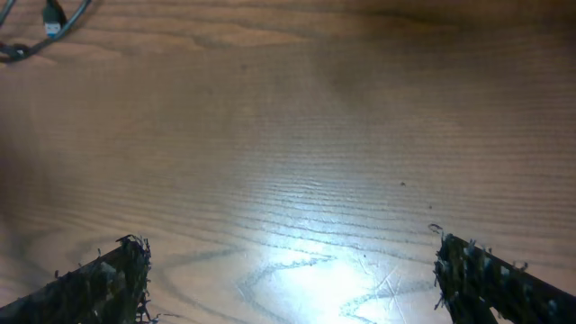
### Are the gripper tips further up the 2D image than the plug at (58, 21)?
no

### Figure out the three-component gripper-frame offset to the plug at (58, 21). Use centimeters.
left by 22.8 centimeters / up by 7.8 centimeters / forward by 24.7 centimeters

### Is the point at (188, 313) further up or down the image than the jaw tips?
down

